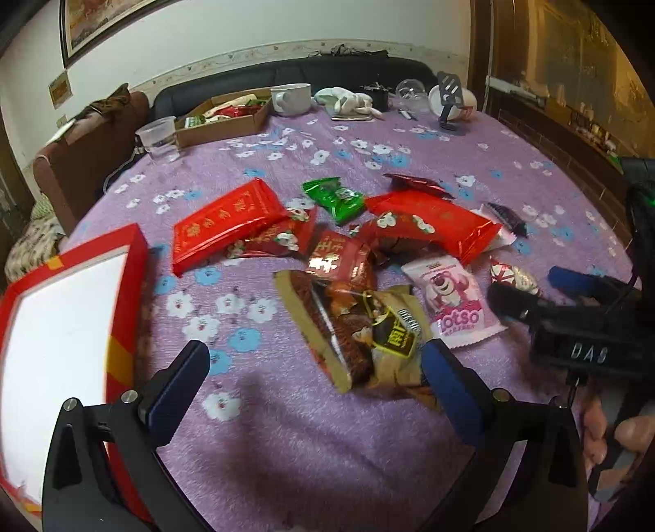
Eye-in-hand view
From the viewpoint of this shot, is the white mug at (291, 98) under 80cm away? yes
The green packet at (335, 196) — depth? ~22.0cm
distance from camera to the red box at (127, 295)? ~14.6cm
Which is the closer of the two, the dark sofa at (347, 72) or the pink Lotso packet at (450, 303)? the pink Lotso packet
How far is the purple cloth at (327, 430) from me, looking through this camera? ~11.0cm
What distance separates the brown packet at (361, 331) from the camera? ~11.8cm
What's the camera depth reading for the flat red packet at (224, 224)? ~18.9cm
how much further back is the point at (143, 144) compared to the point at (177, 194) ~5.0cm
